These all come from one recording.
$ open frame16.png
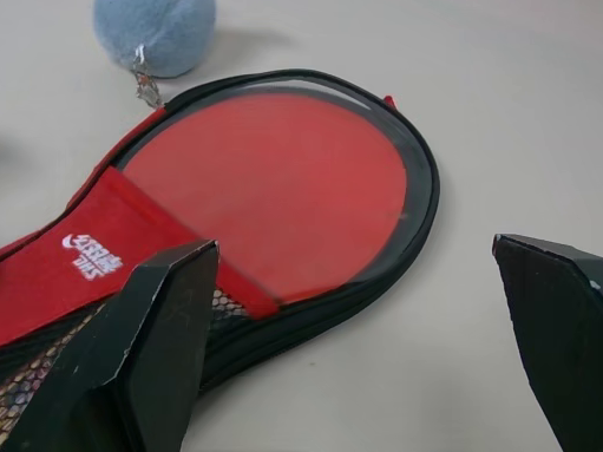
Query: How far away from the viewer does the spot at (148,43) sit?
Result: 28.1 cm
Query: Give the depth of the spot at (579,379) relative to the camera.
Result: 7.3 cm
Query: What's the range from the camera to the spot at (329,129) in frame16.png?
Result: 27.3 cm
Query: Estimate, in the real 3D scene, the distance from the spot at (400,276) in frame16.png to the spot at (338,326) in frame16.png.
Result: 3.7 cm
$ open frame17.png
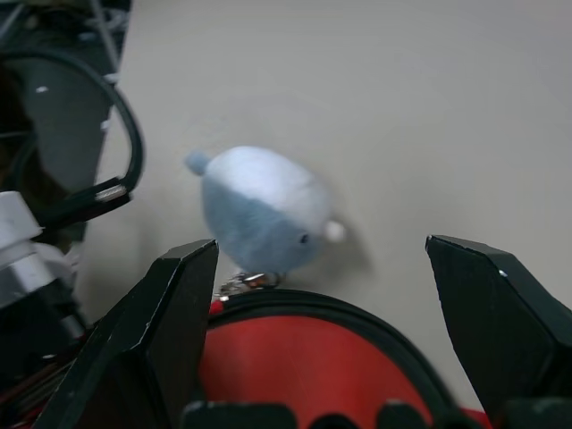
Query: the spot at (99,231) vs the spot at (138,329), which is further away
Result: the spot at (99,231)
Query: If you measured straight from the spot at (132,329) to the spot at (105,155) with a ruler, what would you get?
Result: 28.6 cm
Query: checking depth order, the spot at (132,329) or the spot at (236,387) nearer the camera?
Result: the spot at (132,329)
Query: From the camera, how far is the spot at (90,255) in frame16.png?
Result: 20.2 cm
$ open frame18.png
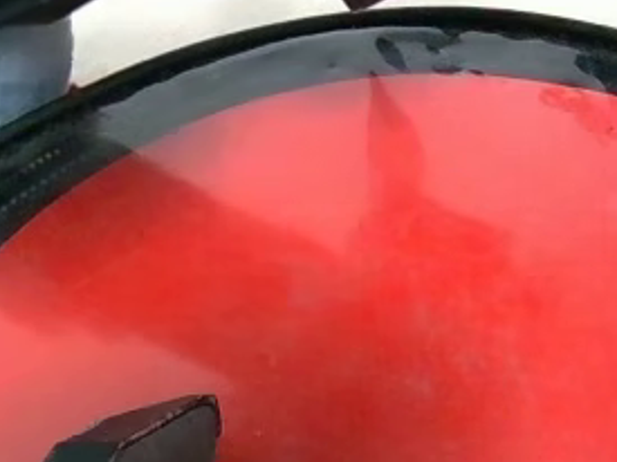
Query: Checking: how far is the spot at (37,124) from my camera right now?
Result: 14.7 cm
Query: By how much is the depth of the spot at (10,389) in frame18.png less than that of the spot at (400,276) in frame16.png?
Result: 9.4 cm
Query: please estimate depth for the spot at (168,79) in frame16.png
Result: 30.6 cm
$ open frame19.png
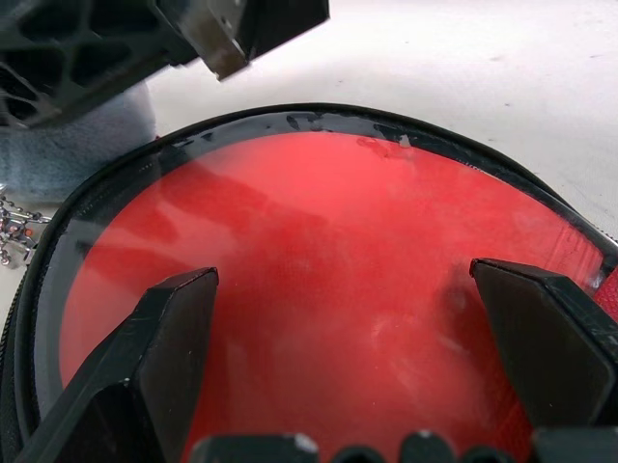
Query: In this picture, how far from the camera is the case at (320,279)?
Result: 11.4 cm
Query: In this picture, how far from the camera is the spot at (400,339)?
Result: 10.2 cm
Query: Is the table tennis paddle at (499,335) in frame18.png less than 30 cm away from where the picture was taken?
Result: yep
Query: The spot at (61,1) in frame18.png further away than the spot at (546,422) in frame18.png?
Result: yep
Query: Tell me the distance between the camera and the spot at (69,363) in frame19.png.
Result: 9.3 cm
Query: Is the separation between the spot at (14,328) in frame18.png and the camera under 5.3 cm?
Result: nope
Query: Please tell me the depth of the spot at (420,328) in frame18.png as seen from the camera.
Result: 12.0 cm
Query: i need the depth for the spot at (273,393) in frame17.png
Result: 17.5 cm
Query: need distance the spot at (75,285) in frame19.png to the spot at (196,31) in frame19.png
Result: 8.0 cm
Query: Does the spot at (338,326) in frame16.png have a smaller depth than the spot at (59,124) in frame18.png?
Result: nope
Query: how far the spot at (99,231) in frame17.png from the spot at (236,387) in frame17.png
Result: 15.3 cm
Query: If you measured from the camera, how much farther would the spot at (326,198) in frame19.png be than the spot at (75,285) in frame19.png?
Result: 2.6 cm
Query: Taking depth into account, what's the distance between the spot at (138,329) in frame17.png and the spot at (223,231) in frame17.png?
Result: 13.9 cm
